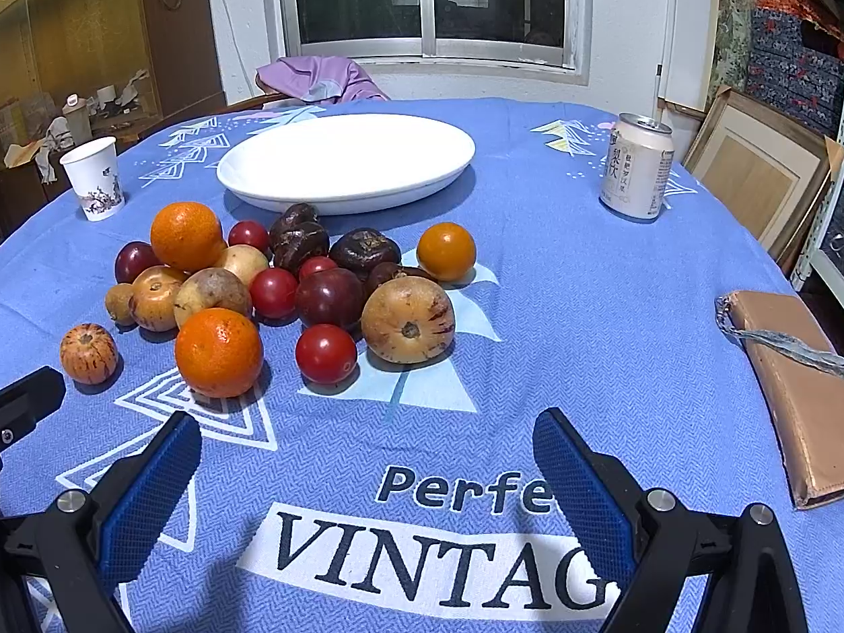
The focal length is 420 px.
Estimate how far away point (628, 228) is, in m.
0.317
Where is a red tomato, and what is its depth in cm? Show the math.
Position in the image: (326, 353)
Endpoints: (326, 323), (326, 386)
Size in the image = 386 - 323 = 63 px
Real size: about 3.1 cm
Depth = focal length * real size / size in the image = 420 * 3.1 / 63 = 20.7 cm
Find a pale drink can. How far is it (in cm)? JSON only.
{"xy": [636, 167], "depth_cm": 29.8}
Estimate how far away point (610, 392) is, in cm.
18.7
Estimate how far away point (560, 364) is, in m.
0.205
